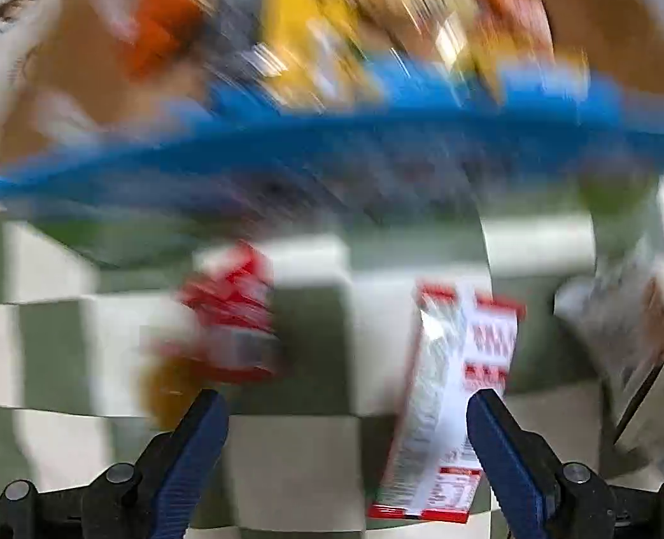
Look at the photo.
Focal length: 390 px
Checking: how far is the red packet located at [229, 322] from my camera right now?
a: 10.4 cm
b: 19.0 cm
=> b
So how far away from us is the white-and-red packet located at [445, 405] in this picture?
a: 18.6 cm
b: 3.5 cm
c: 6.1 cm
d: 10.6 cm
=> a
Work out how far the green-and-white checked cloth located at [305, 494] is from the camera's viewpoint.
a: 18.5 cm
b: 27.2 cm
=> a
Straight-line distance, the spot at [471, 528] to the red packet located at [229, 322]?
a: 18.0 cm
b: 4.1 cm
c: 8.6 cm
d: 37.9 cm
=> a
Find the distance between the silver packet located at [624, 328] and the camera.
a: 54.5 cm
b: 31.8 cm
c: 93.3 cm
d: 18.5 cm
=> d
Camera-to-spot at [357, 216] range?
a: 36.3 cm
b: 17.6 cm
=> b
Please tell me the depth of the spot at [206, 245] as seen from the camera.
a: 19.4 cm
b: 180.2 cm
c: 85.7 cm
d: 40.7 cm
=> a
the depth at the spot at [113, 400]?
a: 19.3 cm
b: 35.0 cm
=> a
